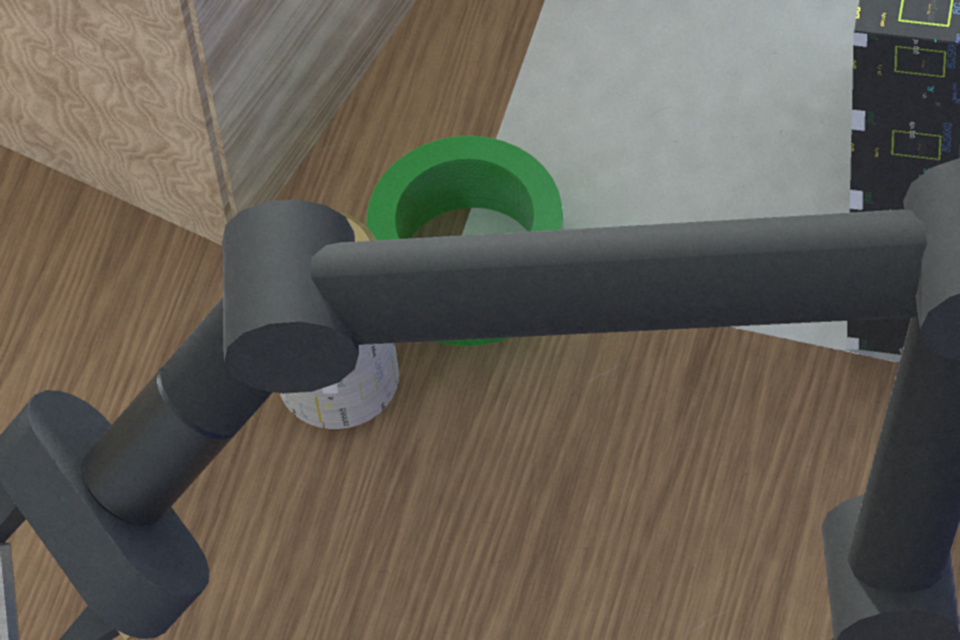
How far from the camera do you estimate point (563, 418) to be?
2160 millimetres

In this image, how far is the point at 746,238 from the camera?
1.71m

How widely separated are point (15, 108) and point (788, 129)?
43.3 centimetres

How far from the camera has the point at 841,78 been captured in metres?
2.27

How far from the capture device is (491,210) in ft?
7.33

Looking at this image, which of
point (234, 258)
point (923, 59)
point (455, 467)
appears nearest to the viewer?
point (234, 258)

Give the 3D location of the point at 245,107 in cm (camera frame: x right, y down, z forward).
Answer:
(-12.6, -11.5, 216.0)

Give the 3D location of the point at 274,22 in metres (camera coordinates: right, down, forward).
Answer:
(-0.110, -0.160, 2.149)

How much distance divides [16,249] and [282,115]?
0.17m

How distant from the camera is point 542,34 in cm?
229.8

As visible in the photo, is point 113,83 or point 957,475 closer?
point 957,475

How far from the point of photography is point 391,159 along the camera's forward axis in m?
2.26

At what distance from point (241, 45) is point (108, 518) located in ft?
1.19

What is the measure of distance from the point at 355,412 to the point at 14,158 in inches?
10.81

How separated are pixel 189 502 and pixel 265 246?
1.267 feet

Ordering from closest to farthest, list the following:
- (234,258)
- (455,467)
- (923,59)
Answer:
(234,258) → (923,59) → (455,467)

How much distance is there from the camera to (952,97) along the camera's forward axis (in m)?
1.96

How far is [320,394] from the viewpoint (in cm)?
213.0

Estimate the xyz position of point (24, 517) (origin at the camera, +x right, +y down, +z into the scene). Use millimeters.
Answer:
(-218, 94, 1914)

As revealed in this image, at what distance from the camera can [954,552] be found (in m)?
2.10

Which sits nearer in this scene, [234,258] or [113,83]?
[234,258]

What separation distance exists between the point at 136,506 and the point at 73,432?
57 mm
